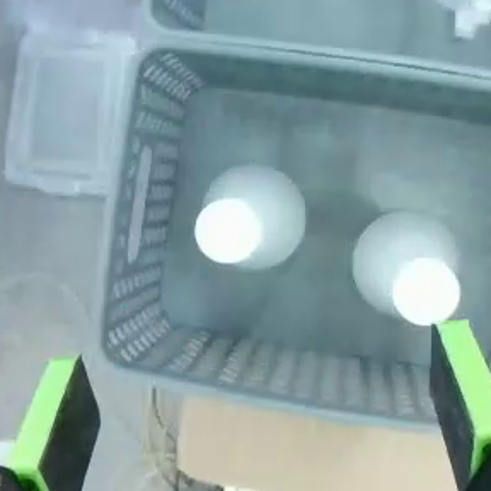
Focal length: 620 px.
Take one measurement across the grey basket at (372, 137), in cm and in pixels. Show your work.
Real span ≈ 22.5 cm
Edges: (319, 410), (370, 61)
Apparent span = √((370 - 319)² + (410 - 61)²) = 353 px
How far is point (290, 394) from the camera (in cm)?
39.0
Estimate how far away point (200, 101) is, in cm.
51.4
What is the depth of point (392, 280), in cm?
35.6
